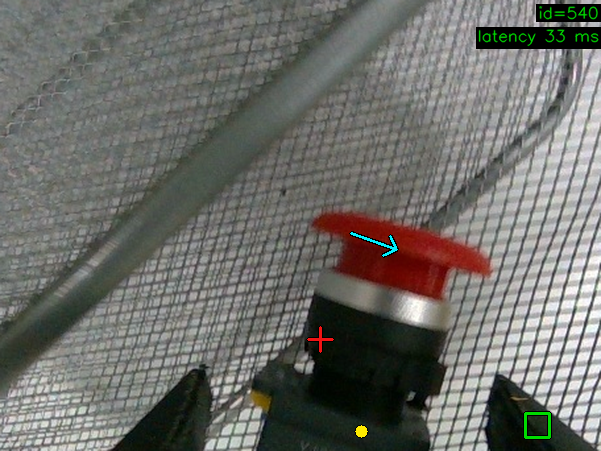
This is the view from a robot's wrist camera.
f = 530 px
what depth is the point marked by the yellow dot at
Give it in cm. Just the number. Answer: 9.5
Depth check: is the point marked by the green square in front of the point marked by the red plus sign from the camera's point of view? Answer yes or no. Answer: yes
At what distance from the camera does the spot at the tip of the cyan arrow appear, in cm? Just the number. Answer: 9.8
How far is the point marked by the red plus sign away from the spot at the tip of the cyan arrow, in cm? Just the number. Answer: 2.3
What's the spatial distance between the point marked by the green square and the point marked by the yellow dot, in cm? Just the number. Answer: 3.0
